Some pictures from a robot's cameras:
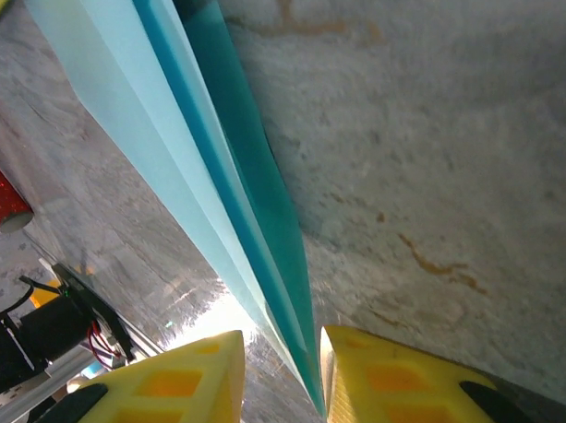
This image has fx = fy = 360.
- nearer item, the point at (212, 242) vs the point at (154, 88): the point at (154, 88)
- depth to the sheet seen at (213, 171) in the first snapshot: 0.084 meters
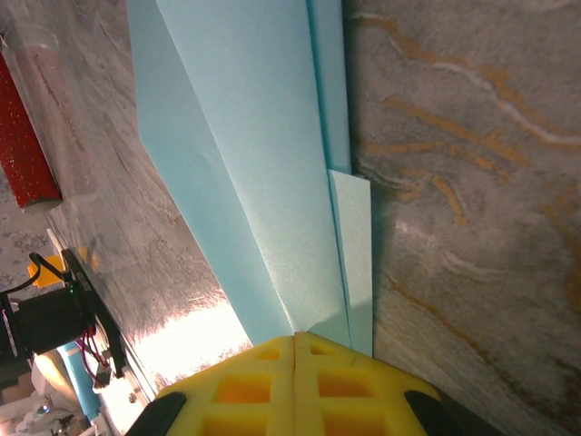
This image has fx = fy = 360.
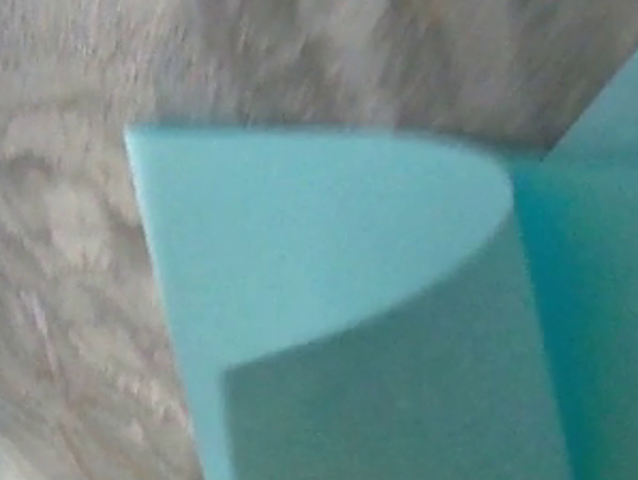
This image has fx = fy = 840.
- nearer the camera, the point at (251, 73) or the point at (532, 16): the point at (532, 16)
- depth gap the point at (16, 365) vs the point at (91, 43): 0.079 meters
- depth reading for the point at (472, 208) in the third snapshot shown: 0.068 meters
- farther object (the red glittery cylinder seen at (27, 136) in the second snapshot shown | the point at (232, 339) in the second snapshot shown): the red glittery cylinder seen at (27, 136) in the second snapshot shown
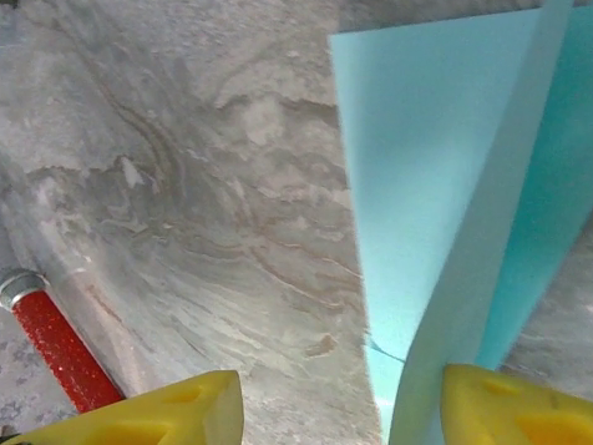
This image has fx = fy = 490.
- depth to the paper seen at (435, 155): 0.120 meters
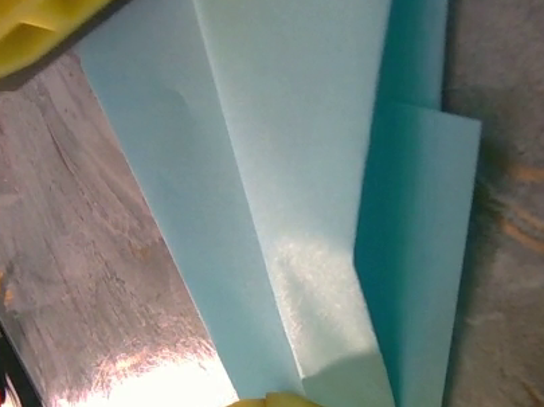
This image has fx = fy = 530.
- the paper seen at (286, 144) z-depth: 0.074 meters
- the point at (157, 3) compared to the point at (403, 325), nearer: the point at (403, 325)
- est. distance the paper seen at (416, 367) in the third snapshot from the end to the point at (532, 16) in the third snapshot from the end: 0.035 meters
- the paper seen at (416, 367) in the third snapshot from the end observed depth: 0.079 meters
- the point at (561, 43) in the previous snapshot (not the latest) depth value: 0.087 meters
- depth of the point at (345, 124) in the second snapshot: 0.063 meters
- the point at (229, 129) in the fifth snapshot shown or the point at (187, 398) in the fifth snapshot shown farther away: the point at (187, 398) in the fifth snapshot shown
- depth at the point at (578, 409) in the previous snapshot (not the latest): 0.069 meters
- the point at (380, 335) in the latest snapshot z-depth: 0.070 meters
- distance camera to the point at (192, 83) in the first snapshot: 0.077 meters
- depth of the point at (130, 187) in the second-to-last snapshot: 0.287 meters
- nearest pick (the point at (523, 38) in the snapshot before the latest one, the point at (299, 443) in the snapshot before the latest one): the point at (523, 38) in the snapshot before the latest one
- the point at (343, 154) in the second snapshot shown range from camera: 0.065 meters
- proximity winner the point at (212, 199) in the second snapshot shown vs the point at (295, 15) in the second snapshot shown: the point at (295, 15) in the second snapshot shown
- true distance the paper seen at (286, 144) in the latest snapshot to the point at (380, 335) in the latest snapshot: 0.029 meters
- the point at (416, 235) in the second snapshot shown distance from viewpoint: 0.060 meters
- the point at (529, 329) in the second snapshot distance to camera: 0.050 meters
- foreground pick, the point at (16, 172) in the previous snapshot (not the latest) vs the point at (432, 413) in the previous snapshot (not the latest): the point at (432, 413) in the previous snapshot (not the latest)
